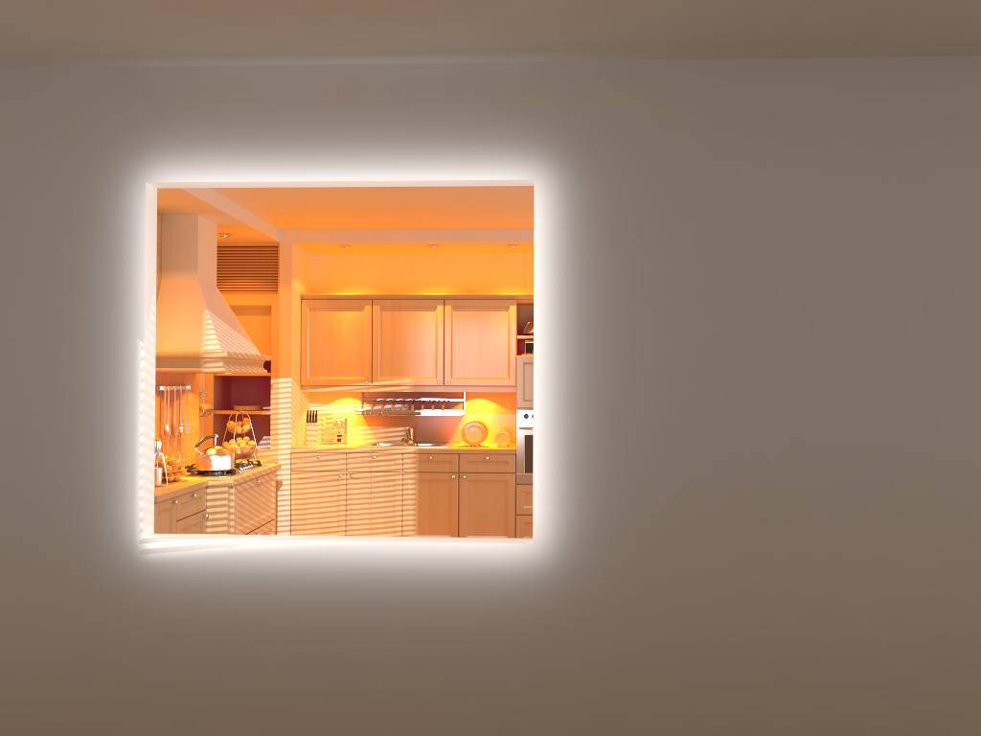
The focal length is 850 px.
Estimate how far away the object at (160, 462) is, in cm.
494.0
